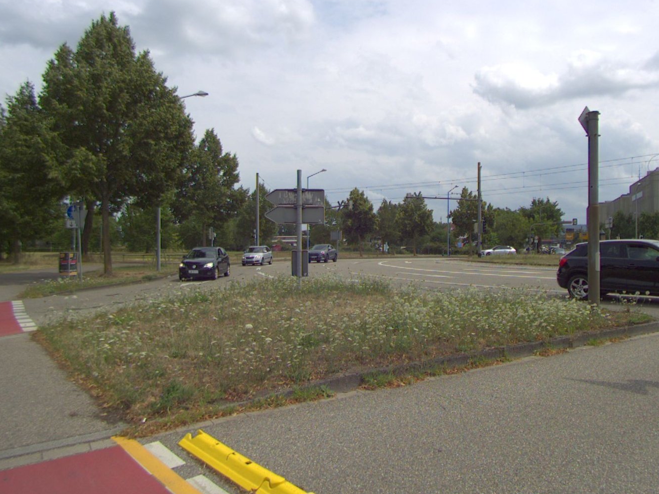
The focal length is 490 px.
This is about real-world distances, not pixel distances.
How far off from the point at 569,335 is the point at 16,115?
22.0 metres

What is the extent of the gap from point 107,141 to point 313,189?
12.1m

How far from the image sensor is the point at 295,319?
8.31 m

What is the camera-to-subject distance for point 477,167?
46118 millimetres

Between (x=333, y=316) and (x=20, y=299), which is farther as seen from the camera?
(x=20, y=299)

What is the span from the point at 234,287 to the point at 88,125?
46.4 ft

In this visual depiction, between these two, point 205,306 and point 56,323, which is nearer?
point 56,323

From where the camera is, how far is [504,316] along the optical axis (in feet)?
23.6

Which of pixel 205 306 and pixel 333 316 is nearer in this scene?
pixel 333 316

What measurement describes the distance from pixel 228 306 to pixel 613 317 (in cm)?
700

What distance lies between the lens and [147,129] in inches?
835

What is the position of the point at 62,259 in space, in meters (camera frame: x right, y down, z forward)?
(-10.83, 0.48, 20.02)

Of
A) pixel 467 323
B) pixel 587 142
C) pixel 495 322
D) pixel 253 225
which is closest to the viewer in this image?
pixel 495 322

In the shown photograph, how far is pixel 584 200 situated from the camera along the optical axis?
923cm

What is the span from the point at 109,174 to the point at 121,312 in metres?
17.9

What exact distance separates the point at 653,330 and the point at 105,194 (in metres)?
22.5

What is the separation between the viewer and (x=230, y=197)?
145ft

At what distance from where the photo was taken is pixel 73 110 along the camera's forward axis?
2110 cm

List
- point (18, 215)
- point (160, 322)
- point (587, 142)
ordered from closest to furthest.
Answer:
point (160, 322)
point (587, 142)
point (18, 215)

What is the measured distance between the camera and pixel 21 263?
2979 cm

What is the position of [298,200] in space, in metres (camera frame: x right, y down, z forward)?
(-0.90, -1.29, 14.31)

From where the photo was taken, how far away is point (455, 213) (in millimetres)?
75817

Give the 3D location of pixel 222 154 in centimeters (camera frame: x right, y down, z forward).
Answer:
(-927, -780, 4281)
